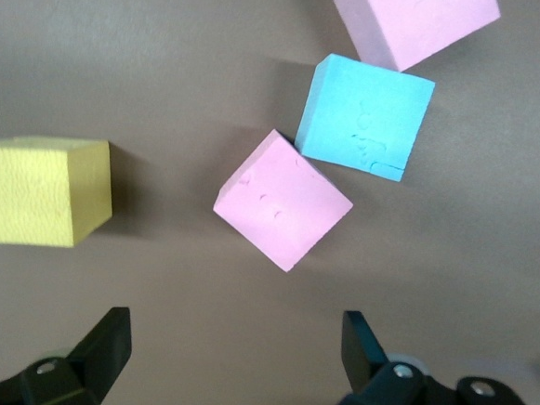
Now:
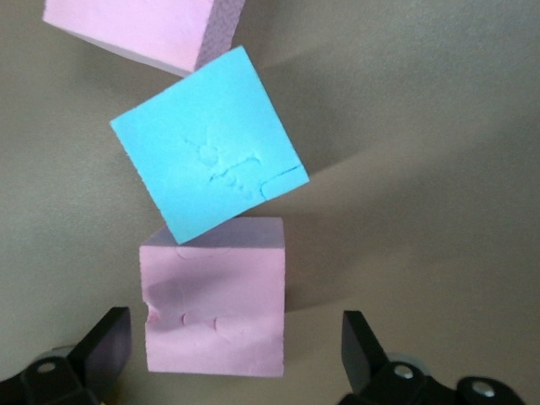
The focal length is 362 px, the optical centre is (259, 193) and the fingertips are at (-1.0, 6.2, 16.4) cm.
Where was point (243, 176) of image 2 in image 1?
[370, 149]
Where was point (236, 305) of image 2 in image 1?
[299, 213]
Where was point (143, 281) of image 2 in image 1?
[261, 157]
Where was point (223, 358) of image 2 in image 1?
[263, 236]
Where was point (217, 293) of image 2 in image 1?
[296, 199]
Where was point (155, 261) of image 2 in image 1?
[279, 152]
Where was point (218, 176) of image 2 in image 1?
[358, 137]
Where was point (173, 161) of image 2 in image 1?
[343, 107]
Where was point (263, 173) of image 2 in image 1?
[381, 157]
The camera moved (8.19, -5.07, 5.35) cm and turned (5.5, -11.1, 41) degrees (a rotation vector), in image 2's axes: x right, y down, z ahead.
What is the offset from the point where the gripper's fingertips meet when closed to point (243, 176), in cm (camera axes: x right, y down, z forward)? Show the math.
In image 1: (370, 149)
Lens distortion: small
Corrected for the turn = (370, 149) rotated by (-5.5, 11.1, -41) degrees = (395, 89)
Parallax in x = 395 - 243 = 152 px
Pixels from centre = 395 - 259 = 136 px
Depth = (focal length * move right - pixels from centre * move ahead) / parallax = (362 * 8.19 - 136 * 5.35) / 152 = (2964.78 - 727.6) / 152 = 2237.18 / 152 = 14.7 cm
Right of the camera = (x - centre x) * depth / focal length = (243 - 259) * 14.7 / 362 = -0.6 cm
Down from the camera = (y - centre y) * depth / focal length = (176 - 193) * 14.7 / 362 = -0.7 cm
Offset = (right, down, depth) - fingertips = (-0.6, -0.7, 14.7) - (-1.0, 6.2, 16.4) = (0.4, -6.9, -1.7) cm
Is that point where the fingertips would close? no
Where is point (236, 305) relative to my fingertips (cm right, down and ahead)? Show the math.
In image 1: (299, 213)
Lens distortion: small
Corrected for the turn = (299, 213) rotated by (-5.5, 11.1, -41) degrees = (383, 189)
Parallax in x = 383 - 236 = 147 px
Pixels from centre = 383 - 259 = 124 px
Depth = (focal length * move right - pixels from centre * move ahead) / parallax = (362 * 8.19 - 124 * 5.35) / 147 = (2964.78 - 663.4) / 147 = 2301.38 / 147 = 15.7 cm
Right of the camera = (x - centre x) * depth / focal length = (236 - 259) * 15.7 / 362 = -1.0 cm
Down from the camera = (y - centre y) * depth / focal length = (305 - 193) * 15.7 / 362 = 4.9 cm
Offset = (right, down, depth) - fingertips = (-1.0, 4.9, 15.7) - (-1.0, 6.2, 16.4) = (0.0, -1.3, -0.7) cm
Is that point where the fingertips would close? maybe
